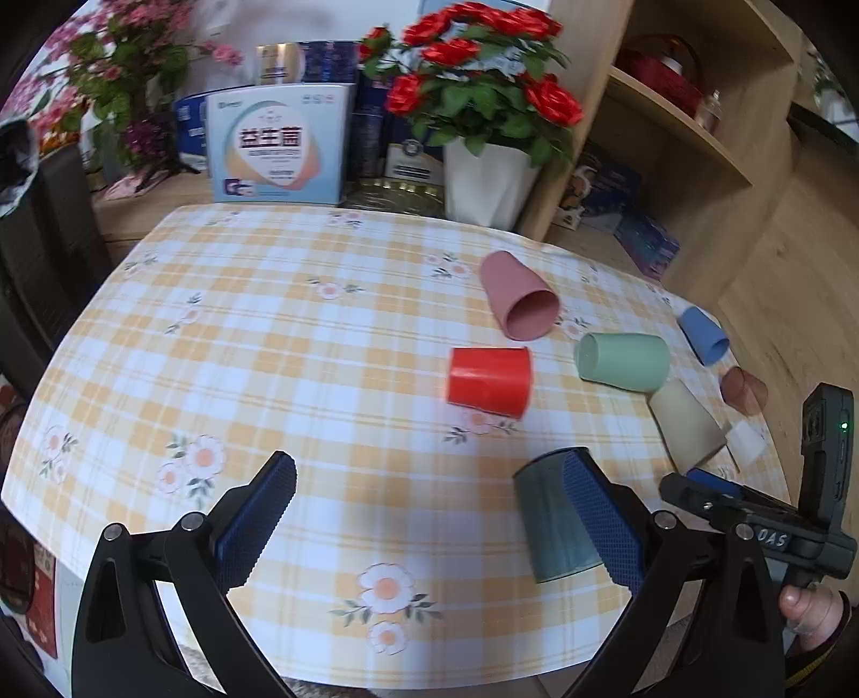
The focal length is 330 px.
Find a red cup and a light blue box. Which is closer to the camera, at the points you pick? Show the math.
Red cup: pixel (489, 380), depth ≈ 26.3 cm
Light blue box: pixel (279, 147), depth ≈ 46.1 cm
Depths: 26.3 < 46.1
Closer to the camera: red cup
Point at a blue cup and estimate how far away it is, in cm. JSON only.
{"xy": [702, 334], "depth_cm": 43.8}
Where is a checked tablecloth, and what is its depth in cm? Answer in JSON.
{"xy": [269, 344], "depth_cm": 30.0}
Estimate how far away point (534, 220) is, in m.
0.51
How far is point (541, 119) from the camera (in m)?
0.34
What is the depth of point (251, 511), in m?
0.07
